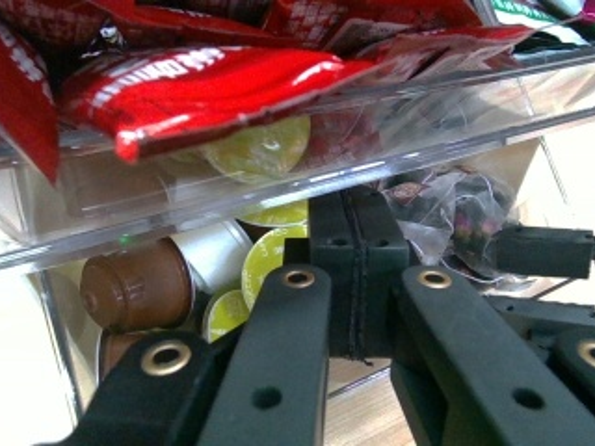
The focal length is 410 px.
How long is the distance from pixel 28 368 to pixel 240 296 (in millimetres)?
141

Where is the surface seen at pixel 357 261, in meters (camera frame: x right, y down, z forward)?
(0.013, 0.008, 0.083)

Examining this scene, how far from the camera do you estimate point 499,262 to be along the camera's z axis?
0.190 meters

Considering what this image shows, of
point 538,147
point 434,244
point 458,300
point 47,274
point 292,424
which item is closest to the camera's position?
point 292,424

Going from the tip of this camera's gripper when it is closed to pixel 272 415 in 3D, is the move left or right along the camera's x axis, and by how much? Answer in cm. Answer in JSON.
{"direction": "left", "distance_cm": 1.8}

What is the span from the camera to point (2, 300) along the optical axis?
25.4cm

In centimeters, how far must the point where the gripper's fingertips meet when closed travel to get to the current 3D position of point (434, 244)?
11.1

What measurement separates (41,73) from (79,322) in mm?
126

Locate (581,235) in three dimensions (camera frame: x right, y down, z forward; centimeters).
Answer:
(12.3, 0.5, 16.8)

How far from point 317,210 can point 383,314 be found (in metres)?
0.030

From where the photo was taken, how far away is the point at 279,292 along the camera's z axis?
0.072 m

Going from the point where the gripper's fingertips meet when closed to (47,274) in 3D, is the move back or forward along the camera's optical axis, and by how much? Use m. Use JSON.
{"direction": "forward", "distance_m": 0.037}

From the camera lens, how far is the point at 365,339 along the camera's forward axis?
8.5 centimetres

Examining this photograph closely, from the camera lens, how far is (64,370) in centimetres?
14.2

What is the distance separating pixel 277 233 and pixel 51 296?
0.296ft

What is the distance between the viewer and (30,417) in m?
0.218

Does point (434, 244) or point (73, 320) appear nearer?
point (73, 320)

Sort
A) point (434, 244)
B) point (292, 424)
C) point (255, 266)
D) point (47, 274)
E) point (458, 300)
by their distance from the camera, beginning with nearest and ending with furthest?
point (292, 424) → point (458, 300) → point (47, 274) → point (255, 266) → point (434, 244)

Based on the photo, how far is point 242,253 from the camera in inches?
7.52

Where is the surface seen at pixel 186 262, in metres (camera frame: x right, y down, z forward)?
(-0.050, 0.018, 0.186)

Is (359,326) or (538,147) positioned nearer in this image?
(359,326)

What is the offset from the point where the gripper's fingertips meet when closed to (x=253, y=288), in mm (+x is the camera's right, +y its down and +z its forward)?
(-33, 26, 61)

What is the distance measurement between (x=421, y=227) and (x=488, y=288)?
5.9cm

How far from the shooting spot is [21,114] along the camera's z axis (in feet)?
0.173

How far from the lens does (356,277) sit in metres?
0.084

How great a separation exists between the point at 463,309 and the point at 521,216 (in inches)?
8.12

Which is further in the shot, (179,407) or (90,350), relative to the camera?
(90,350)
